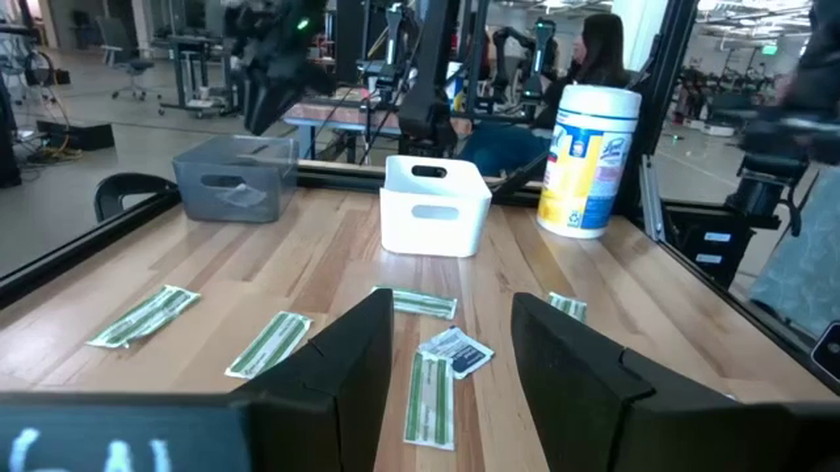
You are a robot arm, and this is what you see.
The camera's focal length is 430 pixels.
Q: Up-down offset from the TCP line to the strip, per the wrist camera? A rough figure will do.
A: Shift 16 centimetres down to line up.
Q: Approach-axis distance from fingertips to the strip, please. A rough figure will do.
A: Approx. 16 centimetres.
Q: Would you say the sachet is less than 64 centimetres from the gripper's fingertips? (Y/N)
A: Y
